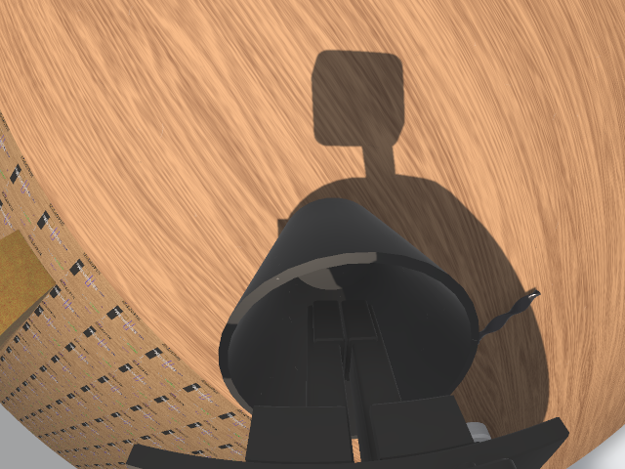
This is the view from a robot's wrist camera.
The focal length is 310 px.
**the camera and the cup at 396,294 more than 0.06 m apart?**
yep

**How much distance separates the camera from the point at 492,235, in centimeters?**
18.1 cm

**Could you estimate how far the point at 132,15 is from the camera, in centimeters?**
12.6 cm

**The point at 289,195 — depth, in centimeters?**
17.0 cm

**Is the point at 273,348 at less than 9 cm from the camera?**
nope

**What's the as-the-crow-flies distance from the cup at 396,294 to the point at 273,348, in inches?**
2.6 in

